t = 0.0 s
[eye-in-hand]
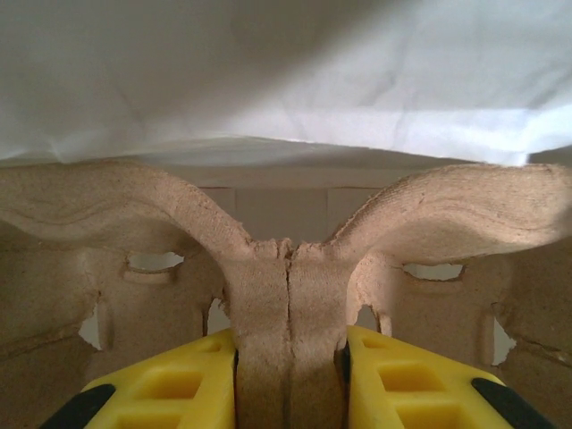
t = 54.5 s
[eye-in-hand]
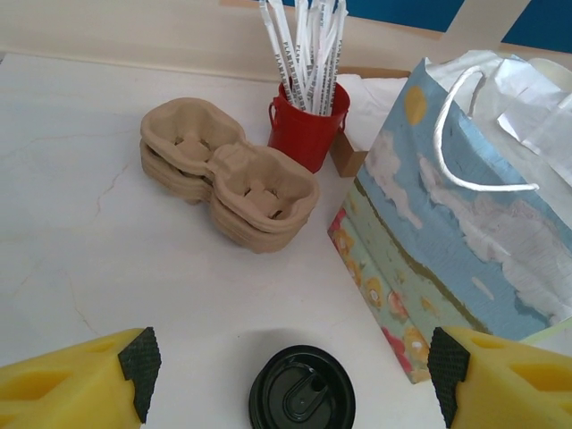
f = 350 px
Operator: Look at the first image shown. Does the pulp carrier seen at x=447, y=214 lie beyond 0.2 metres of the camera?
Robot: no
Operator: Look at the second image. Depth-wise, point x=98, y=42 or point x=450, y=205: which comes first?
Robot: point x=450, y=205
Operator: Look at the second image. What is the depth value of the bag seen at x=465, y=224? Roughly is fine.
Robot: 0.26 metres
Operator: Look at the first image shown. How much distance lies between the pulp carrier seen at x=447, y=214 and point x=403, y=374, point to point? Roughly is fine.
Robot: 0.03 metres
